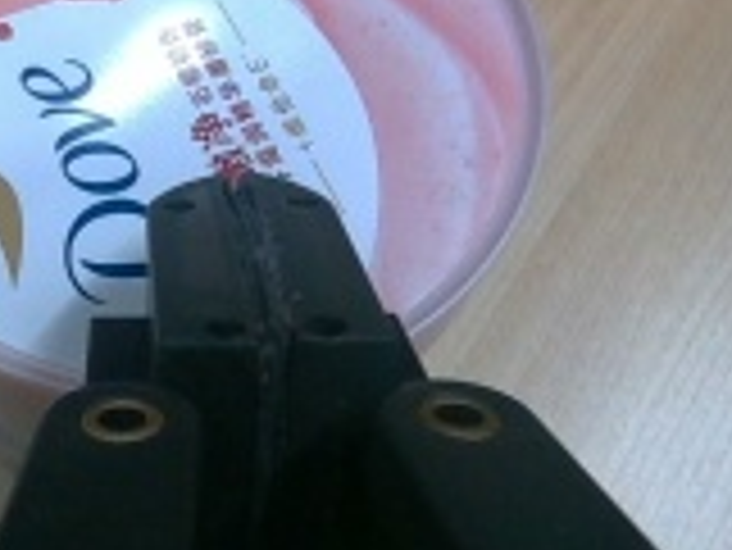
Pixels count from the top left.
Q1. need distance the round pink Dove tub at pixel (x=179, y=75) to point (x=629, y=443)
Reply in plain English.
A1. The vector from the round pink Dove tub at pixel (x=179, y=75) to point (x=629, y=443) has a length of 11.7 centimeters.

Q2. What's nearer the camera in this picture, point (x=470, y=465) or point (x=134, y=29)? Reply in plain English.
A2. Looking at point (x=470, y=465) and point (x=134, y=29), what sits nearer the lens is point (x=470, y=465).

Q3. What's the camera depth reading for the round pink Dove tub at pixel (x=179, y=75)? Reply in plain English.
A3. The depth of the round pink Dove tub at pixel (x=179, y=75) is 11.2 centimeters.

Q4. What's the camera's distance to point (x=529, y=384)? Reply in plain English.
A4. The range from the camera to point (x=529, y=384) is 19.4 centimeters.

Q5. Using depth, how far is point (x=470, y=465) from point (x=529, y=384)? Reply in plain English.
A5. distance from point (x=470, y=465) to point (x=529, y=384) is roughly 12.5 centimeters

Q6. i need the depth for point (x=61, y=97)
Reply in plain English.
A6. Point (x=61, y=97) has a depth from the camera of 10.7 centimeters.

